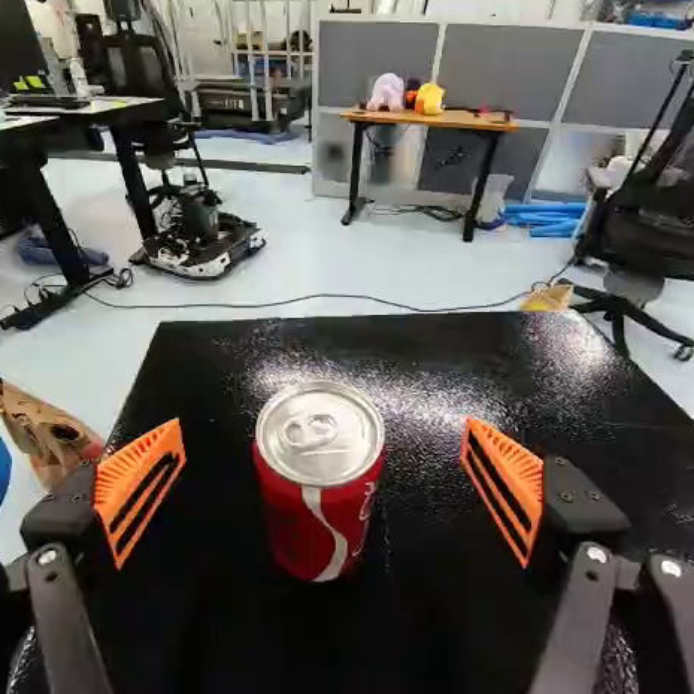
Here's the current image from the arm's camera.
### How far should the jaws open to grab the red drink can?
0.049 m

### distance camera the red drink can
0.150 m

